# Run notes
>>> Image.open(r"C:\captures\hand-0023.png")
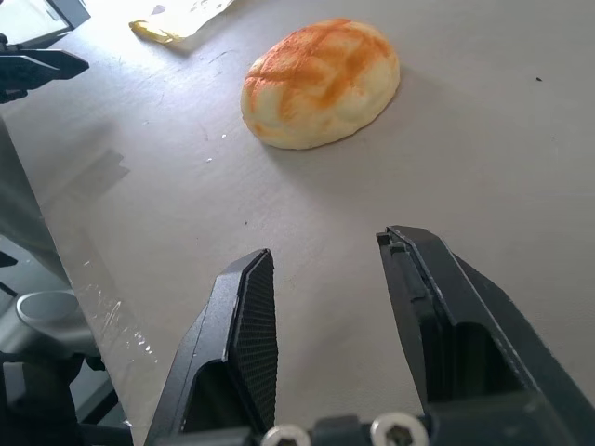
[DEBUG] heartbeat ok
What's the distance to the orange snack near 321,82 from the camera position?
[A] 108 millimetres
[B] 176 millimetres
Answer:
B
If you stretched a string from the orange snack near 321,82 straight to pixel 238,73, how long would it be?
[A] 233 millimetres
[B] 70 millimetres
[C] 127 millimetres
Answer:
C
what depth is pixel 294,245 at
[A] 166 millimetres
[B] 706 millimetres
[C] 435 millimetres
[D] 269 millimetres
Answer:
A
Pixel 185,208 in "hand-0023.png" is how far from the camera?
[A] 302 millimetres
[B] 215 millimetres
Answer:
B
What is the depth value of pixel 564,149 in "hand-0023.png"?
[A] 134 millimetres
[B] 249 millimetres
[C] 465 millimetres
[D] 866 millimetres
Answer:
A
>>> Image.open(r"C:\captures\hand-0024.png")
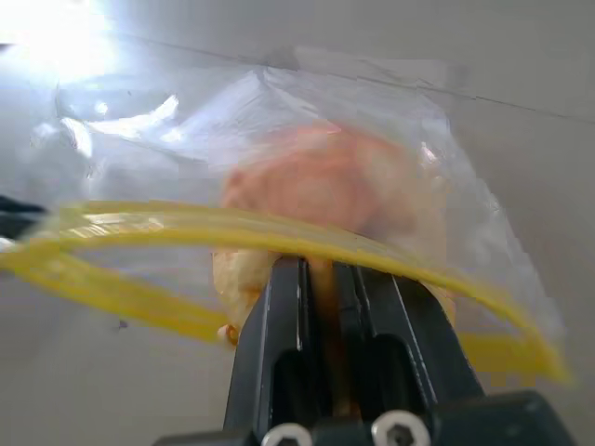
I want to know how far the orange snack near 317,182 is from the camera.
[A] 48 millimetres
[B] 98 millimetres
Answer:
B
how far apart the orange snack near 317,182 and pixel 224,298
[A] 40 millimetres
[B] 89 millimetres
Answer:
A
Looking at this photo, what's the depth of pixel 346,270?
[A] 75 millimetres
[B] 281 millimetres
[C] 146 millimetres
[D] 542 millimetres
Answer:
A
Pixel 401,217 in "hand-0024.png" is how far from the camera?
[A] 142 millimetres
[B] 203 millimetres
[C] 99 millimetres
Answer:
C
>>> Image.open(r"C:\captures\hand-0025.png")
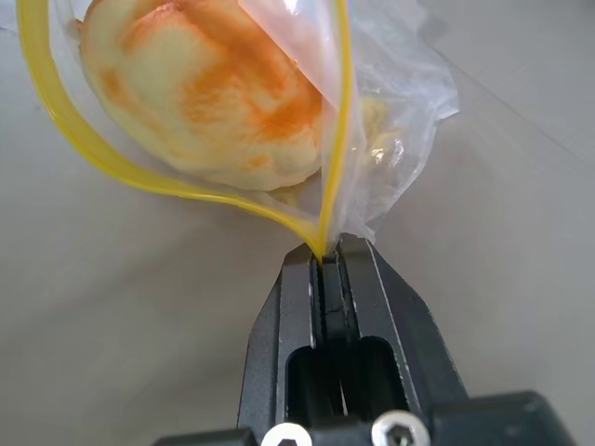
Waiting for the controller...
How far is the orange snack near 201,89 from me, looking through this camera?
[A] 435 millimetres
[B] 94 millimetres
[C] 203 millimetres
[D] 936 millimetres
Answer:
B
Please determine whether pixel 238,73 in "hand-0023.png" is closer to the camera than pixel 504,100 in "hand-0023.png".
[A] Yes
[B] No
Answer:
B
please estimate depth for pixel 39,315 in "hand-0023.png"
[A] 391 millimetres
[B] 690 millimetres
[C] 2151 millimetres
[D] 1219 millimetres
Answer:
A
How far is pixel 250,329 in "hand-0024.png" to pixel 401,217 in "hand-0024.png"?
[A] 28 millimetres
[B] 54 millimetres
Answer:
B
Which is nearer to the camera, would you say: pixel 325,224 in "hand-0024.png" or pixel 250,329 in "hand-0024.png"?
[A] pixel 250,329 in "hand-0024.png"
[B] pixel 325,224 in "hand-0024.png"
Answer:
A
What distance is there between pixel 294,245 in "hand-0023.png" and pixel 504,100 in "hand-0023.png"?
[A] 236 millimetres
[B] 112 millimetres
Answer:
B
